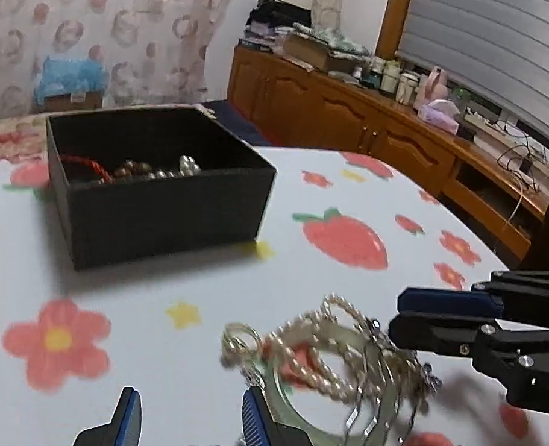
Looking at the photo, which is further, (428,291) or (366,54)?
(366,54)

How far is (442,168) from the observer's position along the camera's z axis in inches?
50.98

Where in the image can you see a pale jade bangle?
(284, 420)

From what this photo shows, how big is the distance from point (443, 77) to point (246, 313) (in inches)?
66.27

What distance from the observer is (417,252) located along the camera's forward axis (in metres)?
0.330

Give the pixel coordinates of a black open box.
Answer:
(161, 185)

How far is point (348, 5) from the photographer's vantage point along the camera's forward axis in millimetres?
1953

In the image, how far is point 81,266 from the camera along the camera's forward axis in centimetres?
18.9

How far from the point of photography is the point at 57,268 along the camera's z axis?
0.619ft

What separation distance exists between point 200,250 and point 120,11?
79.35 inches

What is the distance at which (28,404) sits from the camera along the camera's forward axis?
117mm

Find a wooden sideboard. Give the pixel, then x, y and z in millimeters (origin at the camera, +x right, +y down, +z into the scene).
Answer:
[375, 119], at (440, -454, 1515)

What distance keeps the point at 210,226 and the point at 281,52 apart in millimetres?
1949

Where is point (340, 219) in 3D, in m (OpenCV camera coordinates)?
(0.060, -0.005, 0.333)

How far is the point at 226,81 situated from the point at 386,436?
7.838ft

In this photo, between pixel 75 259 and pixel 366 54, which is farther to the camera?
pixel 366 54

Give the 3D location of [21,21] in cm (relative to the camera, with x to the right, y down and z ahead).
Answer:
(-116.8, -113.5, 137.7)

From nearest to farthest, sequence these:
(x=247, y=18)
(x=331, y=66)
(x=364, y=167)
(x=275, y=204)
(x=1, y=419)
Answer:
(x=1, y=419), (x=275, y=204), (x=364, y=167), (x=331, y=66), (x=247, y=18)

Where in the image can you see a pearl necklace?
(320,354)

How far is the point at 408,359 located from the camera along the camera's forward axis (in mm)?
203

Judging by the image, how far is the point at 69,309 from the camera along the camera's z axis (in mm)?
168
